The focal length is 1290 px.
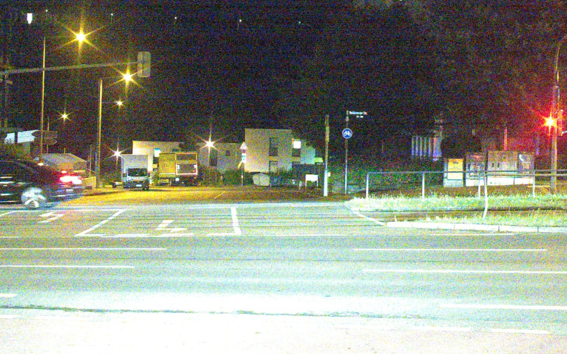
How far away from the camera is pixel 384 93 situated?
2291 inches

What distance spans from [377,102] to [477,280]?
139 ft

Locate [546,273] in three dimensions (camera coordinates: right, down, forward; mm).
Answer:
(3466, 1257, 16890)

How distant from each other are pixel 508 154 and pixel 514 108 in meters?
2.49

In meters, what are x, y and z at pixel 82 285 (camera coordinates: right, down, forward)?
(-2.34, 1.25, 14.98)

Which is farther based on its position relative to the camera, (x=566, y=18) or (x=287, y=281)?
(x=566, y=18)

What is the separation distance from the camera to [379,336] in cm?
1116

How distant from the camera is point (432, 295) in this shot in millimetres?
14433

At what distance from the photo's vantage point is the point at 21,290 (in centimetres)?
1431

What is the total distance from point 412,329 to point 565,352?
66.3 inches

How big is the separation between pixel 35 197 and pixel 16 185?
639 mm

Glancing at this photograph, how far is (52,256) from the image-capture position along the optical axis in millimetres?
19131

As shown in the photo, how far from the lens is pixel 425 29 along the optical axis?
5983 cm

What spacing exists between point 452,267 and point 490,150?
44172 mm

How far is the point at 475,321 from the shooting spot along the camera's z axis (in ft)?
40.7

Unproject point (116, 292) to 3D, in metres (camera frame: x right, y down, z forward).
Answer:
(-1.84, 1.27, 14.23)

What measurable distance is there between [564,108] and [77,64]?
19.7m

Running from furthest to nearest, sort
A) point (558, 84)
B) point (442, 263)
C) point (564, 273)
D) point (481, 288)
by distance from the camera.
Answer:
point (558, 84), point (442, 263), point (564, 273), point (481, 288)

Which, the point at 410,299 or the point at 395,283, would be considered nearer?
the point at 410,299

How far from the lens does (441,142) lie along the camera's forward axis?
213 ft

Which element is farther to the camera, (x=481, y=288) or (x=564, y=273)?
(x=564, y=273)

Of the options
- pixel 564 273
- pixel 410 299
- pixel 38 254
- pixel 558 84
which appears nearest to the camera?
pixel 410 299

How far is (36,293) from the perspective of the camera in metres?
14.3
